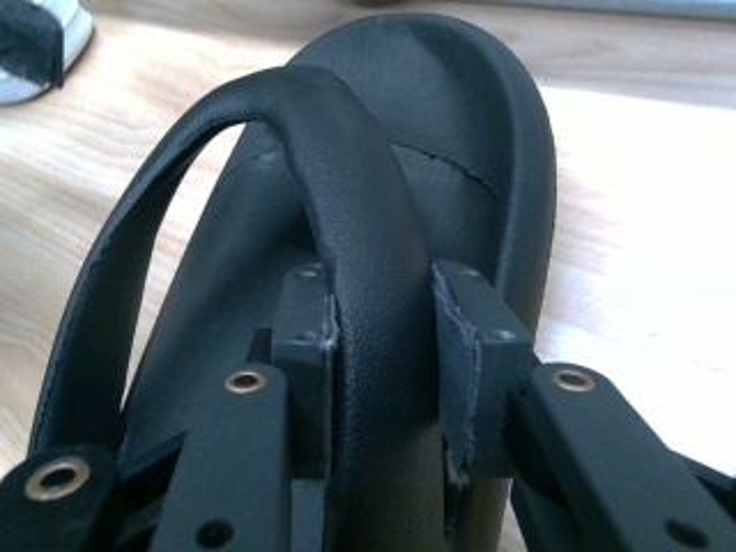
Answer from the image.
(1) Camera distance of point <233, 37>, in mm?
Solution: 271 mm, roughly.
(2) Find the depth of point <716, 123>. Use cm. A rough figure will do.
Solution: 17 cm or so.
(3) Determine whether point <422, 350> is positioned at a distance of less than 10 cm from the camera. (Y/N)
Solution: Y
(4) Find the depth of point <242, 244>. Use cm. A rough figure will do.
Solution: About 17 cm.
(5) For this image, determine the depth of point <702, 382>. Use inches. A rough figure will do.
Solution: Looks like 5 in.
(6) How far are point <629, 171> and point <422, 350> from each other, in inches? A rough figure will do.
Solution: Around 5 in.
